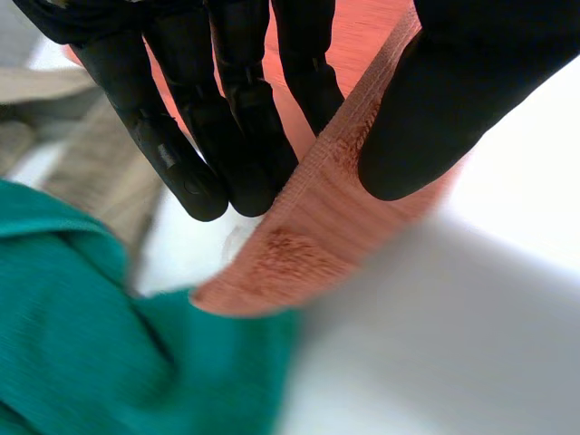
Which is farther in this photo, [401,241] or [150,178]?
[150,178]

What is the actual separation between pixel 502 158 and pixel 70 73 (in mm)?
356

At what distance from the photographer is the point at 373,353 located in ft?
0.667

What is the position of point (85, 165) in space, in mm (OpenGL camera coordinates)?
(-169, 45, -291)

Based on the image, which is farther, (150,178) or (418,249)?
(150,178)

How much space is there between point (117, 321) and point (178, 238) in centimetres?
6.9

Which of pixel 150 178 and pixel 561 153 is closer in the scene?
pixel 561 153

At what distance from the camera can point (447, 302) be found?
0.200 metres

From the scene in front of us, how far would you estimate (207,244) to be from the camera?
258 millimetres

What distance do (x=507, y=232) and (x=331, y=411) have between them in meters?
0.143

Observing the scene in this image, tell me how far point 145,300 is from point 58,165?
0.471 feet

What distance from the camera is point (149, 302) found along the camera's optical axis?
24.3 cm

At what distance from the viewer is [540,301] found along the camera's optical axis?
18.8 cm

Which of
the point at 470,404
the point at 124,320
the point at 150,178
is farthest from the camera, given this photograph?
the point at 150,178

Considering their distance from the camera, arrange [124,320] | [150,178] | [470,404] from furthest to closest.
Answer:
[150,178]
[124,320]
[470,404]

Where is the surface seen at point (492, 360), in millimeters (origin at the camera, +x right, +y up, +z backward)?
(107, -74, -187)

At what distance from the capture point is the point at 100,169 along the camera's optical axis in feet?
0.953

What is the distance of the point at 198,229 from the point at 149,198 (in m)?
0.051

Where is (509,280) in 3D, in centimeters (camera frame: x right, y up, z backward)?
(12.1, -3.3, -19.4)

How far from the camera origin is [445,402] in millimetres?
187

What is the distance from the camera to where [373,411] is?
0.195 meters

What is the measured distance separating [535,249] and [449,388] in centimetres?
9.0

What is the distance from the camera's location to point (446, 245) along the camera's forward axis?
20.8 centimetres
